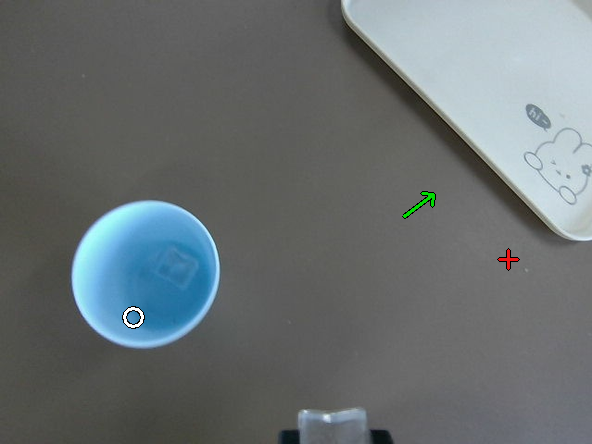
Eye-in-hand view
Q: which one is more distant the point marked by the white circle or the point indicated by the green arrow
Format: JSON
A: {"result": "point indicated by the green arrow"}
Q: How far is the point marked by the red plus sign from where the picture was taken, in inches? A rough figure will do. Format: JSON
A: {"result_in": 14}
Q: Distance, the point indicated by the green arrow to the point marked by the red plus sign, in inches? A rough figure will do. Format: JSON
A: {"result_in": 3}
